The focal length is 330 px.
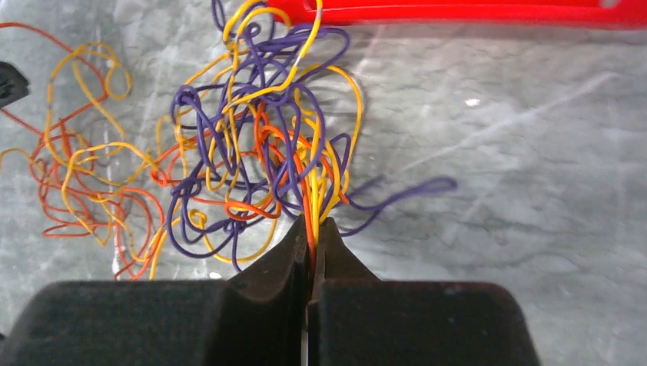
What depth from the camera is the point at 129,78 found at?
7.74 inches

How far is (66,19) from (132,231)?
0.137 meters

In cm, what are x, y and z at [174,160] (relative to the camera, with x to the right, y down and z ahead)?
(-8.8, -1.3, 19.7)

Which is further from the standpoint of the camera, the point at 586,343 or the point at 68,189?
the point at 68,189

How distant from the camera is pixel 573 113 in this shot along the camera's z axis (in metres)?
0.123

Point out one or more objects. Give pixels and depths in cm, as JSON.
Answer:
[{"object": "knot", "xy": [259, 151], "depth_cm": 15.6}]

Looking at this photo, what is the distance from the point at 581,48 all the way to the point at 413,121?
0.212 ft

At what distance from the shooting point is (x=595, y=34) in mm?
116

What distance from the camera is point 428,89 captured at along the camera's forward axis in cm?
14.0

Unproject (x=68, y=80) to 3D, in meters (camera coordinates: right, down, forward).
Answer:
(-0.164, -0.066, 0.215)

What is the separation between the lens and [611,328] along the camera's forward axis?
0.134m

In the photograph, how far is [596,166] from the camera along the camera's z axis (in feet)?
0.407

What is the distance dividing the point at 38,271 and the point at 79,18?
20.6 cm

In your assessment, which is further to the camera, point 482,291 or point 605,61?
point 605,61

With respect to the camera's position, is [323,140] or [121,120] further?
[121,120]

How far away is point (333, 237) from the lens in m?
0.112

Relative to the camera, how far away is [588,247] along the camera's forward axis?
5.15 inches

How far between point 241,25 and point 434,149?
0.324 feet
